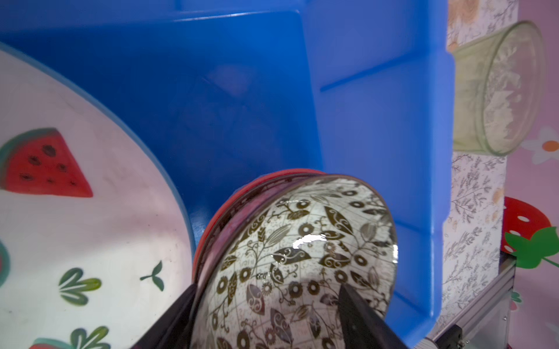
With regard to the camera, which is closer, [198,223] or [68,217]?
[68,217]

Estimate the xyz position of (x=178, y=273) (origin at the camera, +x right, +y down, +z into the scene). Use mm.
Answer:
(-57, 52, 120)

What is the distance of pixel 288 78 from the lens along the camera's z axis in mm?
162

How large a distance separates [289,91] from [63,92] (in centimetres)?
13.6

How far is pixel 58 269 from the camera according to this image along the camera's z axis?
10.3cm

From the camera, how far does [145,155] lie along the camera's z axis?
3.70 inches

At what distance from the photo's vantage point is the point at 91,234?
104 millimetres

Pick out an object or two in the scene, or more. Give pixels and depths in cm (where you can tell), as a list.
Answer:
- white watermelon plate (90, 226): 10.3 cm
- orange-red bowl (229, 199)
- black-and-white patterned bowl (302, 242): 13.0 cm

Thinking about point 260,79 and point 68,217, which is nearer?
point 68,217

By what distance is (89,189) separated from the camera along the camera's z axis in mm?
99

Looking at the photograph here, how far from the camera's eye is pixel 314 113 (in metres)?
0.18

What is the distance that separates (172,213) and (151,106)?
0.235ft

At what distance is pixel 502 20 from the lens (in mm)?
266

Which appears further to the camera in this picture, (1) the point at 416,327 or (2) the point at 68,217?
(1) the point at 416,327

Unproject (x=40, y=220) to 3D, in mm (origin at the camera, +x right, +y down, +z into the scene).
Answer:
(-114, 17, 96)

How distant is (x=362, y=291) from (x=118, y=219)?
148mm

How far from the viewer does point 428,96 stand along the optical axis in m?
0.10

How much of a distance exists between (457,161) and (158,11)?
387mm
